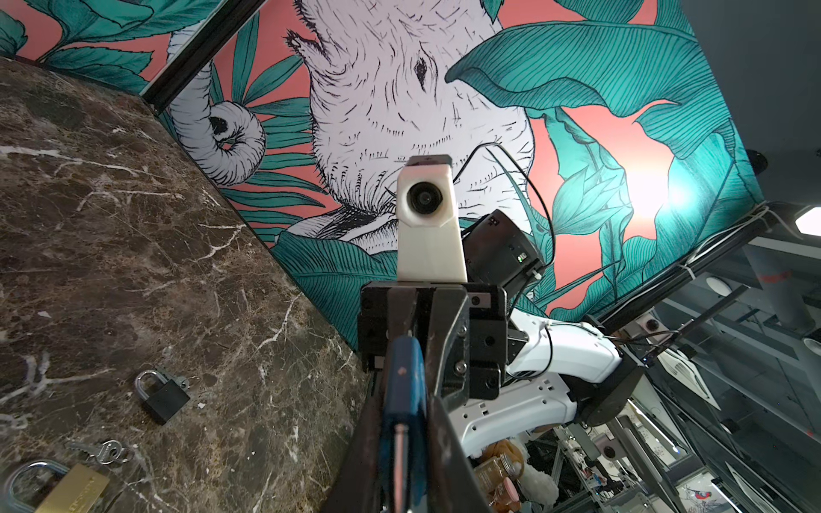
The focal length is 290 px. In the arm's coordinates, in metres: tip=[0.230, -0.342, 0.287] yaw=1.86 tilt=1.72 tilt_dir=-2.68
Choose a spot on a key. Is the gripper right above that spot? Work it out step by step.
Key: pixel (109, 453)
Spot straight below the gripper: below the picture
Gap right in the picture ≈ -0.051 m
Gap up in the picture ≈ 0.116 m
Picture right, in the arm's axes = (cos(yaw), sin(yaw)) = (cos(1.86), sin(1.86)) = (-0.285, 0.958)
Picture up, in the arm's axes = (-sin(yaw), cos(yaw)) = (-0.958, -0.285)
Move = gap right * picture right + gap up * picture up = -0.051 * (-0.285, 0.958) + 0.116 * (-0.958, -0.285) = (-0.097, -0.082) m
Target = tip + move = (0.230, -0.342) + (-0.097, -0.082) = (0.133, -0.424) m
Distance to move = sqrt((-0.097)^2 + (-0.082)^2) = 0.127 m
Lined up (within 0.02 m)? 0.127 >= 0.02, so no
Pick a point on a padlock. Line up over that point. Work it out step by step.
Padlock: pixel (163, 403)
Spot straight below the gripper: below the picture
Gap right in the picture ≈ -0.049 m
Gap up in the picture ≈ 0.163 m
Picture right, in the arm's axes = (cos(yaw), sin(yaw)) = (cos(1.86), sin(1.86)) = (-0.285, 0.958)
Picture up, in the arm's axes = (-sin(yaw), cos(yaw)) = (-0.958, -0.285)
Move = gap right * picture right + gap up * picture up = -0.049 * (-0.285, 0.958) + 0.163 * (-0.958, -0.285) = (-0.142, -0.093) m
Target = tip + move = (0.230, -0.342) + (-0.142, -0.093) = (0.088, -0.435) m
Distance to move = sqrt((-0.142)^2 + (-0.093)^2) = 0.170 m
Already lined up (within 0.02 m)? 0.170 >= 0.02, so no
